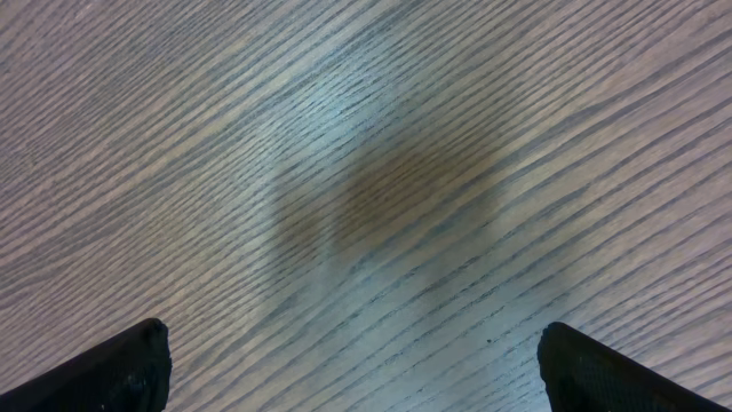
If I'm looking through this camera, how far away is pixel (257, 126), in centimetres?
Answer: 18.0 cm
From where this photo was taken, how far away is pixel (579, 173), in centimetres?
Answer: 17.2 cm
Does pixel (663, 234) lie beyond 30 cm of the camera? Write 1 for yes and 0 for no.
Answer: 0
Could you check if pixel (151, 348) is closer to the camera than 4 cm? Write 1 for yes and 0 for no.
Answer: 0
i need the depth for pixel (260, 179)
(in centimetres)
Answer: 18.4 cm
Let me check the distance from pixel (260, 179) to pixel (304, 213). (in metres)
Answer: 0.028 m
